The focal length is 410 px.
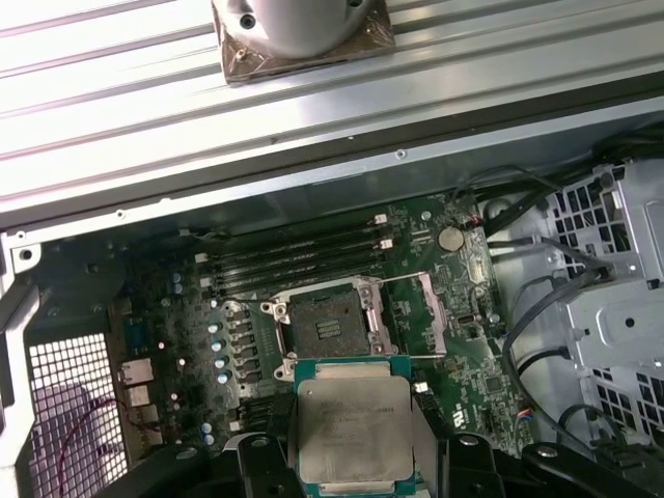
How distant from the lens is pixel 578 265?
1.067ft

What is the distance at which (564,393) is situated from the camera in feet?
1.129

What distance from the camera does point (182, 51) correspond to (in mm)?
383

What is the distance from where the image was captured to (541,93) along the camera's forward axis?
358 mm

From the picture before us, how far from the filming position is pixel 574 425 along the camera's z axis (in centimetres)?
34.3

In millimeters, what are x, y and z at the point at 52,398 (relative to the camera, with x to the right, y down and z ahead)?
(-164, 86, 240)

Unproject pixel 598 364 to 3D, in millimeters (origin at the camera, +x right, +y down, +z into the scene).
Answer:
(167, 69, 253)

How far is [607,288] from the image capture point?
0.255 m

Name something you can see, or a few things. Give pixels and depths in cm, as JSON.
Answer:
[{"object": "cpu cover", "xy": [437, 317], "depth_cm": 33.7}]

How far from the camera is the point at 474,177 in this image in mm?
314

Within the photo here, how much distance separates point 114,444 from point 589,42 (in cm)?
50.9

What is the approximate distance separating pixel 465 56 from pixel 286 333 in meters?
0.296

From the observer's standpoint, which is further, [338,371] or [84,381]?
[84,381]

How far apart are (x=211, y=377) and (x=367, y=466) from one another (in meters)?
0.215

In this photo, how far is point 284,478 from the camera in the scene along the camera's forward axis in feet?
0.303

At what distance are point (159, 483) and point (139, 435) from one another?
0.266 meters

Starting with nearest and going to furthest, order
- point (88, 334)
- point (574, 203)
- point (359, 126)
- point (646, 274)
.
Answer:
point (646, 274) < point (88, 334) < point (574, 203) < point (359, 126)

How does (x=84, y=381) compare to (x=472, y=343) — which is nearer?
(x=84, y=381)
